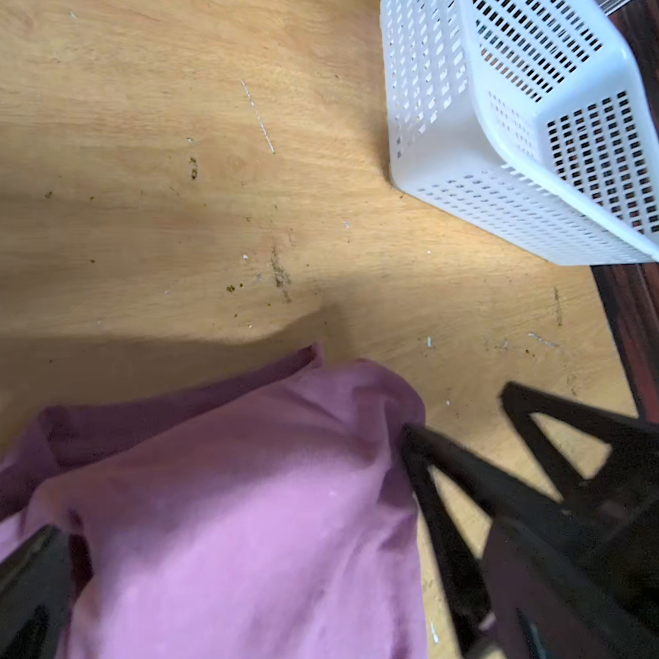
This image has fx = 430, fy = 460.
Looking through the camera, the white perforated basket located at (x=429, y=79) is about 11.9 inches away.
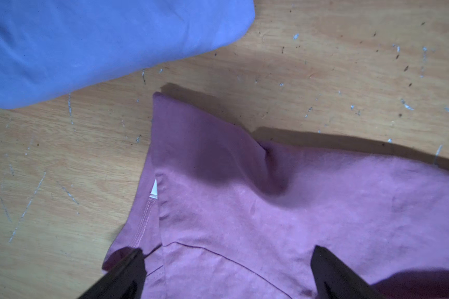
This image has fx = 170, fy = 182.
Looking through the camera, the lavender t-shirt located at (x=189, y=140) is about 6.3 inches away.
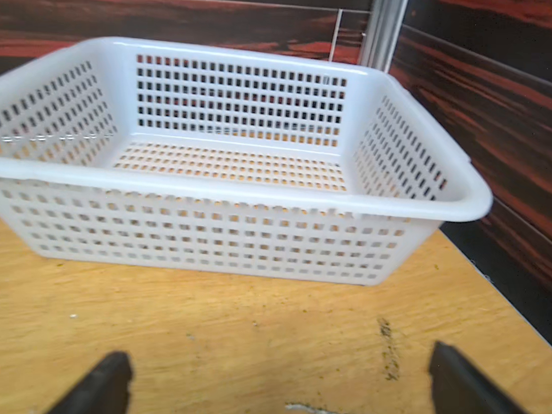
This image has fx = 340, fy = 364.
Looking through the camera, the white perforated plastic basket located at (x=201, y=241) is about 9.1 inches away.
